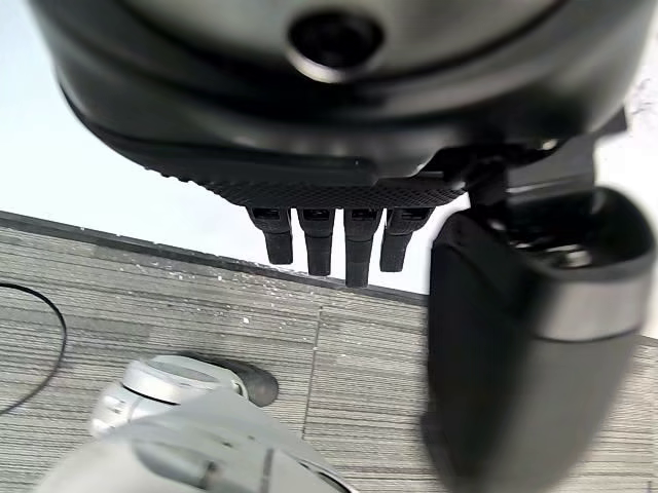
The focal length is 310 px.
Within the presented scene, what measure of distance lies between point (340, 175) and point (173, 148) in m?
0.04

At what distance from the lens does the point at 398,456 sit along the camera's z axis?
606 millimetres

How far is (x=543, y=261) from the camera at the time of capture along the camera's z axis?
6.9 cm

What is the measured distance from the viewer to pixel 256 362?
0.55 meters

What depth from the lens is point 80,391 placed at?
0.48 m

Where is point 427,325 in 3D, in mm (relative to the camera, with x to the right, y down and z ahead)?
(28, 22, 101)

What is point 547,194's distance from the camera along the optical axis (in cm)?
6.9

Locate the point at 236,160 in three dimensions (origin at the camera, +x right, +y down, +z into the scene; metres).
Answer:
(-0.022, -0.021, 0.066)

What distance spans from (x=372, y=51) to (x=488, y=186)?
1.63 inches

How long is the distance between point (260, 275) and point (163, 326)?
0.575ft

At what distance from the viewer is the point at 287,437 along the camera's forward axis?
25.0cm

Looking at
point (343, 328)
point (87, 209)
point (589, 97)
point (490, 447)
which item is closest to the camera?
point (589, 97)

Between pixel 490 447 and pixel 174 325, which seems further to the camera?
pixel 174 325

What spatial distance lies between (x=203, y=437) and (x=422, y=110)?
0.20m

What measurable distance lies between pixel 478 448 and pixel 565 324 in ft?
0.14

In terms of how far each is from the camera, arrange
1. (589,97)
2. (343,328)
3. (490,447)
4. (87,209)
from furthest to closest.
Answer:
(343,328) → (87,209) → (490,447) → (589,97)

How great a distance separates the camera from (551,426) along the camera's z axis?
0.257ft

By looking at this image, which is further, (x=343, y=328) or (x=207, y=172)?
(x=343, y=328)

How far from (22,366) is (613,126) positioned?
69.8 centimetres

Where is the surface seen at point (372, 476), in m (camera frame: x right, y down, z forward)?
(0.057, 0.410, 0.588)

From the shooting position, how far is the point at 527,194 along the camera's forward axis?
70 mm

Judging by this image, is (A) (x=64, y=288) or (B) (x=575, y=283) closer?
(B) (x=575, y=283)

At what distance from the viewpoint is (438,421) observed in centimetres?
9.7
